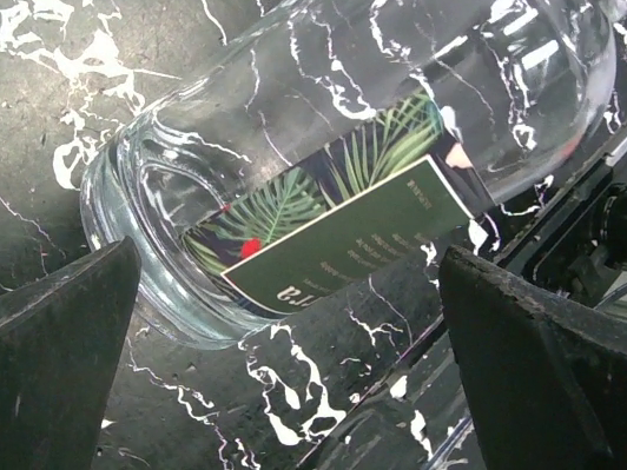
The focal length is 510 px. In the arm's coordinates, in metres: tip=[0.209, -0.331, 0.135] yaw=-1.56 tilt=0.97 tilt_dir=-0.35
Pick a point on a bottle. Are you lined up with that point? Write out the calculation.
Bottle: pixel (407, 93)
Where the gripper would land if lowered straight down: (283, 252)
Offset right in the image ≈ 0.018 m
Offset up in the image ≈ 0.043 m
Image right, in the arm's axes = (cos(yaw), sin(yaw)) = (cos(-1.56), sin(-1.56)) = (0.011, -1.000)
Image up, in the arm's axes = (-sin(yaw), cos(yaw)) = (1.000, 0.011)
Move = offset right × image right + offset up × image up = 0.018 × (0.011, -1.000) + 0.043 × (1.000, 0.011) = (0.043, -0.018) m
Target = tip + move = (0.209, -0.331) + (0.043, -0.018) = (0.252, -0.349) m
Length of the move = √(0.043² + (-0.018)²) = 0.047 m
Lined up (within 0.02 m)? 0.047 ≥ 0.02, so no
